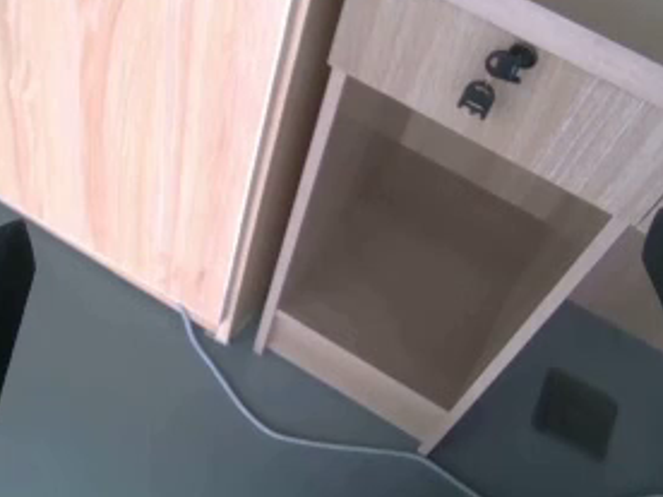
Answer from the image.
closest between pixel (260, 339) and pixel (217, 1): pixel (217, 1)
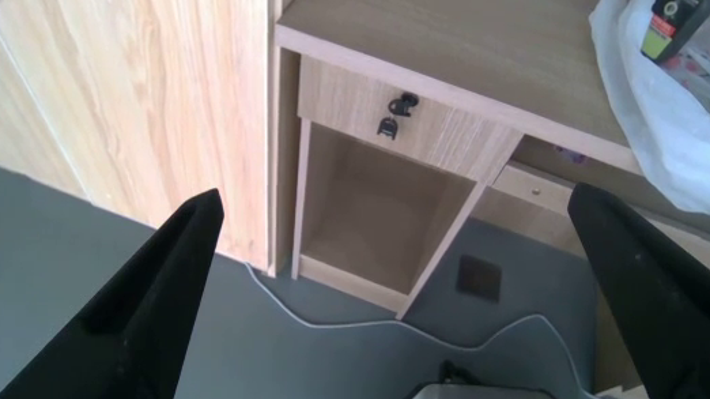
closest between the counter at (463, 49) and pixel (546, 275): counter at (463, 49)
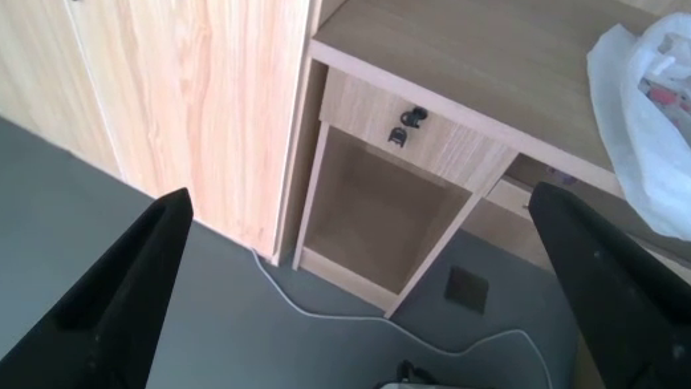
closest between pixel (482, 211) and the small locked drawer at (405, 124): small locked drawer at (405, 124)
